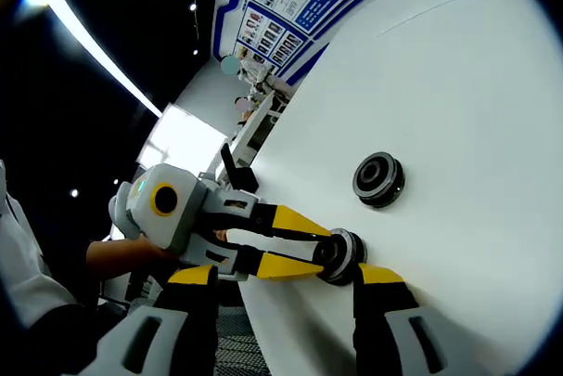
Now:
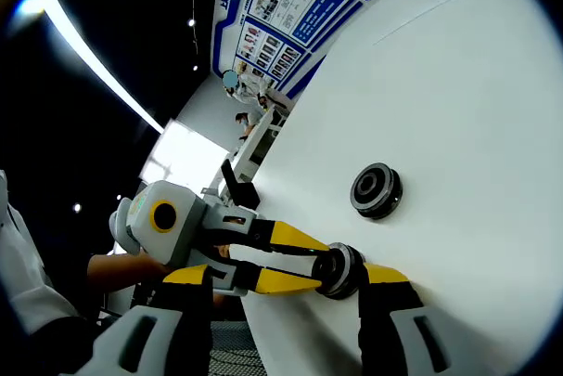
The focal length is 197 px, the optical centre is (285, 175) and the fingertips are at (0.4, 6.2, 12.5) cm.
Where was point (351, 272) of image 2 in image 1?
[352, 258]
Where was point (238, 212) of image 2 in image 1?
[240, 196]
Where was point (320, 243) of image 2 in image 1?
[322, 228]
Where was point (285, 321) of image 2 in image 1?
[282, 309]
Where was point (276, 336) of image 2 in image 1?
[274, 324]
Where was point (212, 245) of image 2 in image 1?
[213, 230]
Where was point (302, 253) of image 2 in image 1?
[304, 238]
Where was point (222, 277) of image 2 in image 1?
[221, 260]
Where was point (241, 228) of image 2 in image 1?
[243, 212]
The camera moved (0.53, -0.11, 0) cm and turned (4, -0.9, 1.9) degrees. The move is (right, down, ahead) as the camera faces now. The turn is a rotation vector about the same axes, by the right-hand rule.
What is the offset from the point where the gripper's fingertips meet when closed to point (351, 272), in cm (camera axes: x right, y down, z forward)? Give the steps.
Same point in image 1: (352, 258)
Lens distortion: noticeable, but triangulation still works here
With the camera's turn undone = (352, 258) rotated by (-4, 0.9, -1.9) degrees = (361, 273)
Shift in x = 361 - 351 = 10 px
Pixels from centre = 361 - 285 = 76 px
Depth = (focal length * move right - pixels from centre * move ahead) / shift = (197 * 0.53 - 76 * 0) / 10 = (104.41 - 0) / 10 = 104.41 / 10 = 10.4 cm
Right of the camera ≈ 4.0 cm
Down from the camera ≈ 5.8 cm
From the fingertips = (right, down, depth) - fingertips = (4.0, 5.8, 10.4) - (0.4, 6.2, 12.5) = (3.6, -0.4, -2.1) cm
Between the fingers? maybe
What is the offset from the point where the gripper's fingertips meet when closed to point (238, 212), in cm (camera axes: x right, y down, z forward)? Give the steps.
Same point in image 1: (240, 196)
Lens distortion: small
With the camera's turn undone = (240, 196) rotated by (-4, 0.9, -1.9) degrees = (244, 211)
Shift in x = 244 - 238 = 6 px, too small to triangulate
Estimated depth ≈ 17.2 cm
Right of the camera ≈ -4.3 cm
Down from the camera ≈ 3.3 cm
From the fingertips = (right, down, depth) - fingertips = (-4.3, 3.3, 17.2) - (0.4, 6.2, 12.5) = (-4.7, -2.9, 4.7) cm
Between the fingers? no
